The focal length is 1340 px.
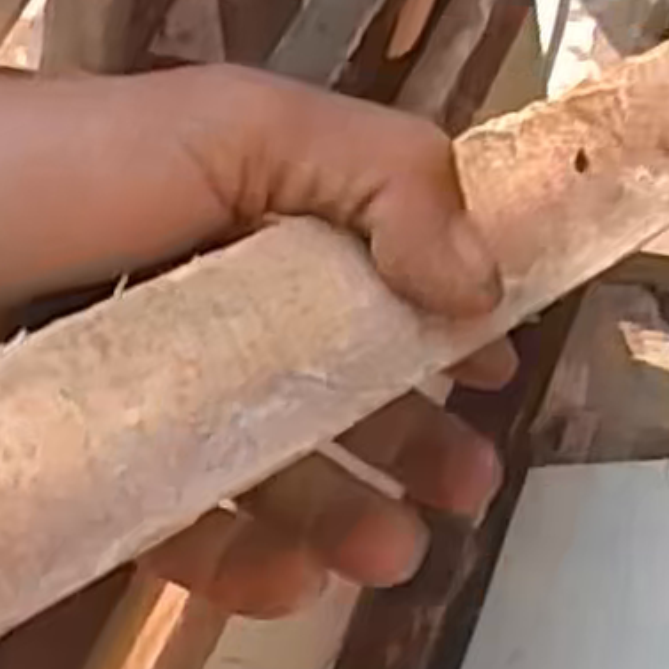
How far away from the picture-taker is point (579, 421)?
1221 mm

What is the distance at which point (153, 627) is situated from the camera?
0.611 metres

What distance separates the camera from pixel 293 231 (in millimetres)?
235

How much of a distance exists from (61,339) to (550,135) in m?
0.118

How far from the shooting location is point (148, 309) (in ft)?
0.706

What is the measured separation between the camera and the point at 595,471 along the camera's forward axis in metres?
1.028

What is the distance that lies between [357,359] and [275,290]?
19 millimetres

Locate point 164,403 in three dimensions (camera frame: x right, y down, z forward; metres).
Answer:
(-0.026, 0.011, 0.213)

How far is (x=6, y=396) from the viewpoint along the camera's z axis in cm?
19.9

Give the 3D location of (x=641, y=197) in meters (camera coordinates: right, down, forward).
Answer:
(0.066, -0.029, 0.285)

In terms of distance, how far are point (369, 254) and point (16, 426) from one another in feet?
0.229

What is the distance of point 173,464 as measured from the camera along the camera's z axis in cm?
21.1

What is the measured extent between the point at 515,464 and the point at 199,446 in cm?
88.4

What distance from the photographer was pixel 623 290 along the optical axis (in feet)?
4.555

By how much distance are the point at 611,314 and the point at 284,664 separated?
1.913 feet

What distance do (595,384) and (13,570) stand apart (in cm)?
117.0

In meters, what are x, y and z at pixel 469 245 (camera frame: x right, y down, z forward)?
(0.024, -0.016, 0.235)

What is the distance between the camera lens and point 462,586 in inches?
40.29
